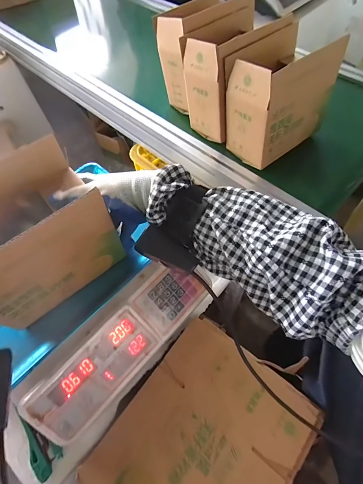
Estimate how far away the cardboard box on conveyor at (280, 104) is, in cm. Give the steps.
Edge pixels: (297, 22), (244, 163)
True size ≈ 28.1 cm
Apparent size = sqrt((297 - 244)^2 + (163 - 22)^2) = 151 px
Focal length ≈ 270 px
Distance = focal length * true size / apparent size = 270 * 28.1 / 151 = 50.2 cm
